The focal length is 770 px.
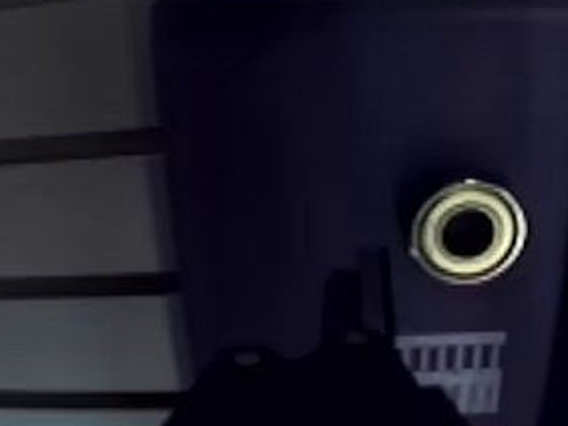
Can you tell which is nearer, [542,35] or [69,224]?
[542,35]

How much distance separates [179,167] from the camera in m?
0.225

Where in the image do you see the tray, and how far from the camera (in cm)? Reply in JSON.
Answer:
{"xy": [288, 99], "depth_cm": 21.8}

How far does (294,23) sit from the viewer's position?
0.667ft

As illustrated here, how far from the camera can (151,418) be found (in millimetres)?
280

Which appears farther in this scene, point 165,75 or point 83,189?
point 83,189

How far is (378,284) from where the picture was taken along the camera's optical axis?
0.517ft

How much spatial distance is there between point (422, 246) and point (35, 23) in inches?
5.23

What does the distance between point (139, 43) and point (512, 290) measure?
0.139m

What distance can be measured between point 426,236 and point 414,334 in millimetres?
43

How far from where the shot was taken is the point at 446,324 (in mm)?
247

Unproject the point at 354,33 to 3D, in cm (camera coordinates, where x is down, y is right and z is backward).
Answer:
(-4.9, 1.9, -20.8)

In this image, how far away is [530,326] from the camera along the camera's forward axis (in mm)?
246

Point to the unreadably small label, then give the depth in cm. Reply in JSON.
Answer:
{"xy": [458, 364], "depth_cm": 25.3}

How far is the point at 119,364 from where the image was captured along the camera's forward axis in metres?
0.269

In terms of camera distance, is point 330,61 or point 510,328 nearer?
point 330,61

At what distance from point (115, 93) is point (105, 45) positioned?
0.015 m

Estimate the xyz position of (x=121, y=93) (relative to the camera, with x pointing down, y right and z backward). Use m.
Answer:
(-0.035, -0.049, -0.225)

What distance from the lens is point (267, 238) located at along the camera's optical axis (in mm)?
237
